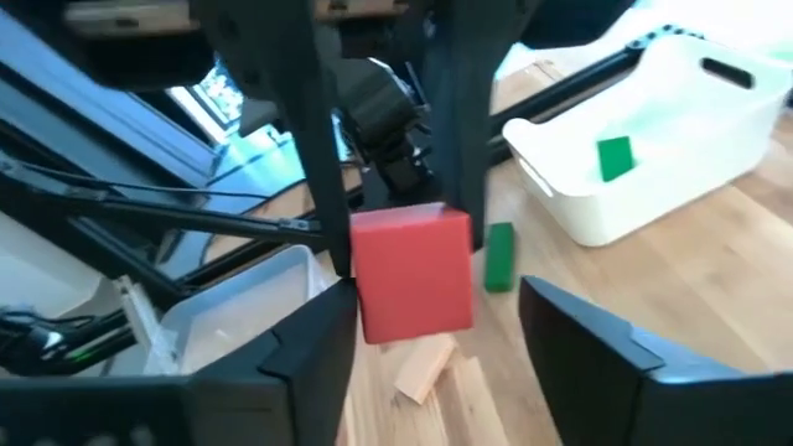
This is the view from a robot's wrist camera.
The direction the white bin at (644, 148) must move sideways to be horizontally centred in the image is left.
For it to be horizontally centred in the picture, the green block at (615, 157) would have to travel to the left.
